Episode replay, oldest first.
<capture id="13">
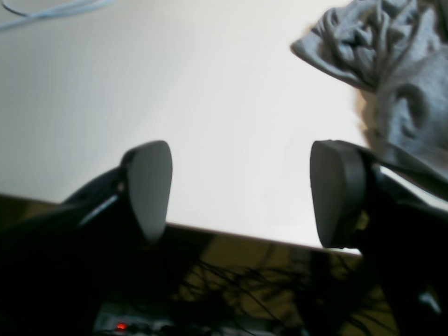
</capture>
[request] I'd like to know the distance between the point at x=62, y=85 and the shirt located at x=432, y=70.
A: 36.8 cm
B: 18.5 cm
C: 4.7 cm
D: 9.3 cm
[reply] A
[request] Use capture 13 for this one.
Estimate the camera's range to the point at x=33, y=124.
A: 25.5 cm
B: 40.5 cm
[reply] A
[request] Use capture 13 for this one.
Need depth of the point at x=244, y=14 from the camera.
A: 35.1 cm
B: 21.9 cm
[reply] A
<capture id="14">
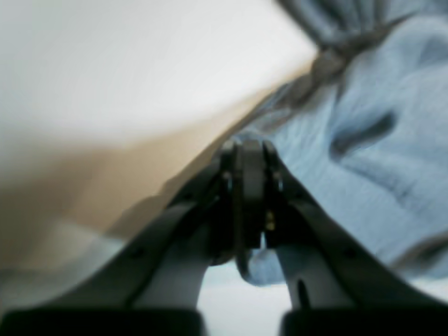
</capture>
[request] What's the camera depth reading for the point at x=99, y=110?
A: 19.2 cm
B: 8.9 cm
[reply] A
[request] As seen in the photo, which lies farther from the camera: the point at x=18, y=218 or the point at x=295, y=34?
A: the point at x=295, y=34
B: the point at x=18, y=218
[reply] A
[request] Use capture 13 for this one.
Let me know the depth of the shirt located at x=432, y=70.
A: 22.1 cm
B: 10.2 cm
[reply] A
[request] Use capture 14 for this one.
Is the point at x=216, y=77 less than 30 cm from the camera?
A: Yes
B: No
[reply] A
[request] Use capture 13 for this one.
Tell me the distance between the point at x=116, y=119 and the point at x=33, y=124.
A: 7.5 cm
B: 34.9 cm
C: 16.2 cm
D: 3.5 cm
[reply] A
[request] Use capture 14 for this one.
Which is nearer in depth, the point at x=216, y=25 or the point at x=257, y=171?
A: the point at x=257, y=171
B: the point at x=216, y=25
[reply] A
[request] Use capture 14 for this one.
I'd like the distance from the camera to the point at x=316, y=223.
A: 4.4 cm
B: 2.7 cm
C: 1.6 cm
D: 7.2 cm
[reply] D
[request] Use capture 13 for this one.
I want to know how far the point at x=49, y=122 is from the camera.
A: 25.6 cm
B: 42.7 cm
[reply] A
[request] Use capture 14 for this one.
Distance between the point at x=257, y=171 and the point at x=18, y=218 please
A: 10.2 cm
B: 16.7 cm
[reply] B
